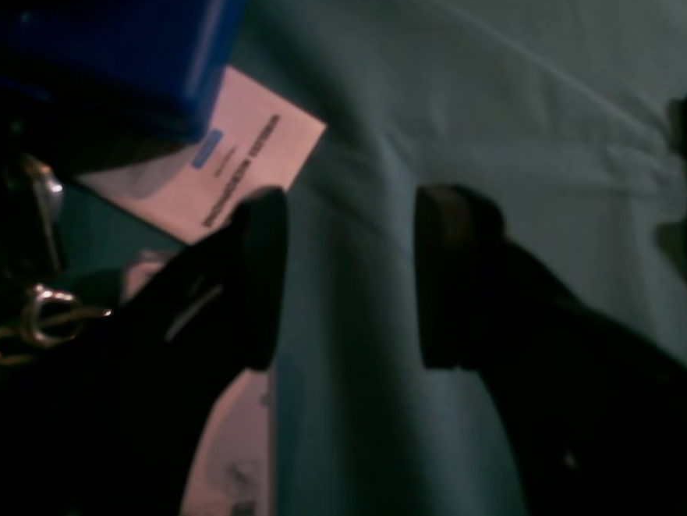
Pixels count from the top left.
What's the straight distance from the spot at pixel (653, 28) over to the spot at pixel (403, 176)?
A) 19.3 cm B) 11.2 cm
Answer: A
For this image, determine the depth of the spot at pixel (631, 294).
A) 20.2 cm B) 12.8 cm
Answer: A
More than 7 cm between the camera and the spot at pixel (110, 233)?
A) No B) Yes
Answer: B
